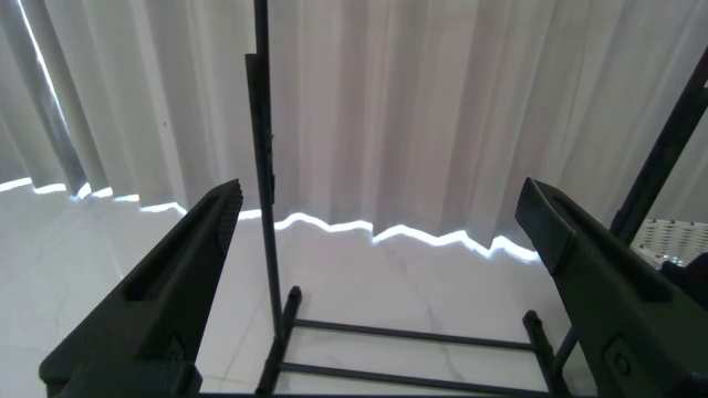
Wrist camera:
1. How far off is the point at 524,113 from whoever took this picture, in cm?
From where the picture was taken, the point at 524,113 is about 114.4 cm away.
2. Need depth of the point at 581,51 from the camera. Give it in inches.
In this image, the depth of the point at 581,51 is roughly 41.9 in.
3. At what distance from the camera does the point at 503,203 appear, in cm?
Measured from the camera, the point at 503,203 is 130.2 cm away.
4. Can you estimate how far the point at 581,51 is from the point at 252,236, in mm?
The distance separating the point at 252,236 and the point at 581,51 is roughly 1254 mm.
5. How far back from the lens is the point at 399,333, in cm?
The estimated depth of the point at 399,333 from the camera is 102.8 cm.
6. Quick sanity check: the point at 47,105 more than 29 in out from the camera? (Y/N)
Y
